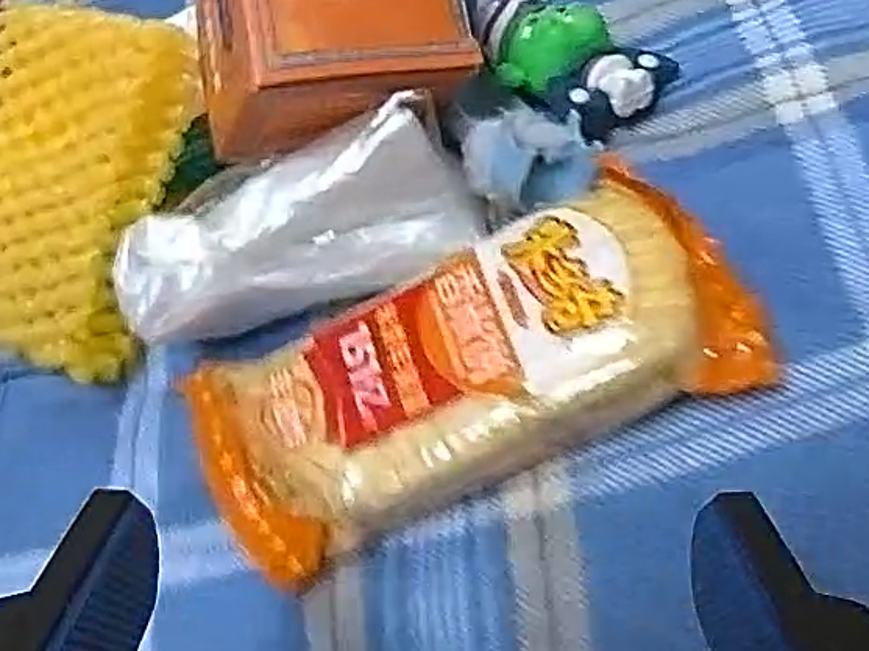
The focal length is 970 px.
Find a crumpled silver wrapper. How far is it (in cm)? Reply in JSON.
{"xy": [300, 234], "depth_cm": 18.1}
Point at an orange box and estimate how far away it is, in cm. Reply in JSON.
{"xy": [339, 8], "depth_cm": 16.9}
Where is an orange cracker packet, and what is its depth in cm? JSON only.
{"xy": [479, 375], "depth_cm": 15.2}
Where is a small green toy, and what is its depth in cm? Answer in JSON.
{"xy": [549, 39], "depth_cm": 19.5}
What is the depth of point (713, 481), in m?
0.15
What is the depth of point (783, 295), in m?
0.16
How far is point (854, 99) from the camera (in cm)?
17.8
